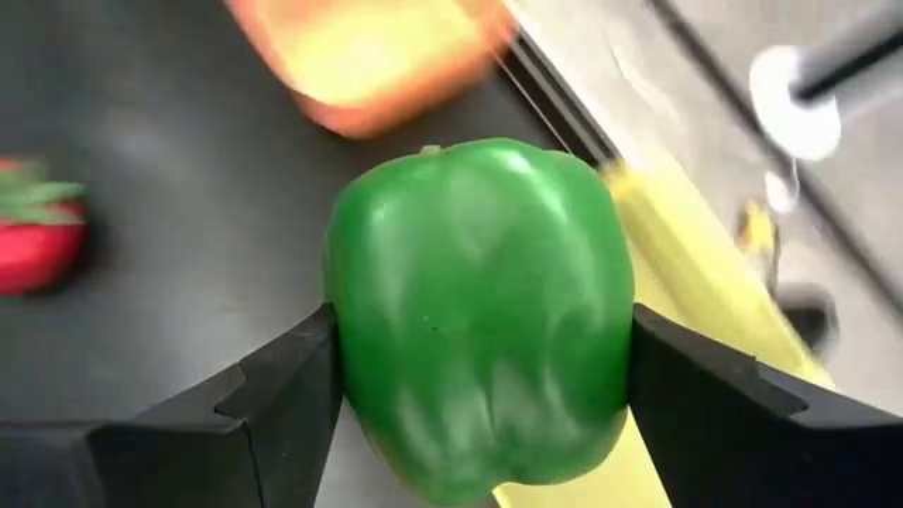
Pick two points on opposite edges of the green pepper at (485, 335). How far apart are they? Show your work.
Actual size ~ 5.8 cm
Endpoints: (341, 358), (631, 313)
Size in pixels = sqrt((631 - 341)**2 + (358 - 313)**2) = 293 px
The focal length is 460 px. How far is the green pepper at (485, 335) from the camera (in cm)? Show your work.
Depth = focal length * actual size / size in pixels = 460 * 5.8 / 293 = 9.1 cm
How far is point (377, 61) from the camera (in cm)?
31.9
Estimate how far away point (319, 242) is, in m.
0.289
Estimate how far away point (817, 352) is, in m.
0.289
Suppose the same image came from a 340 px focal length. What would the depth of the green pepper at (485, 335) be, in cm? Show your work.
Depth = focal length * actual size / size in pixels = 340 * 5.8 / 293 = 6.7 cm
